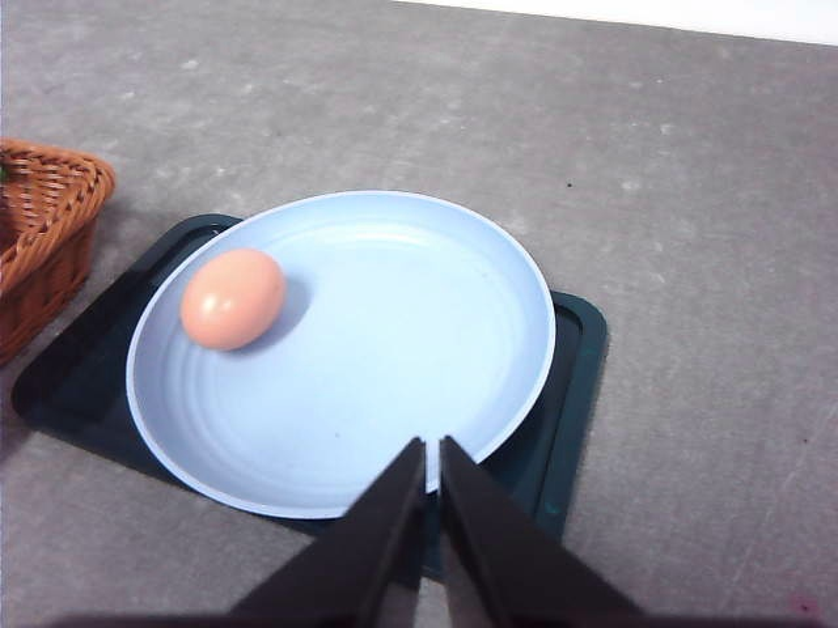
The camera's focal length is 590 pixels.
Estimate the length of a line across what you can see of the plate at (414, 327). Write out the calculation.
Real span: about 19.2 cm
Edges: (138, 427), (538, 272)
Apparent span = sqrt((538 - 138)^2 + (427 - 272)^2) = 429 px
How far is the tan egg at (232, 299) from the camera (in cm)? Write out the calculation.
Real span: about 5.6 cm
Edges: (193, 339), (273, 260)
Apparent span = sqrt((273 - 193)^2 + (339 - 260)^2) = 112 px
Depth = focal length * real span / apparent span = 590 * 5.6 / 112 = 29.5 cm
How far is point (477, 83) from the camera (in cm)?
50.7
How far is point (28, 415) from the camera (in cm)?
27.8
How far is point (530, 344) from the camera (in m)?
0.28
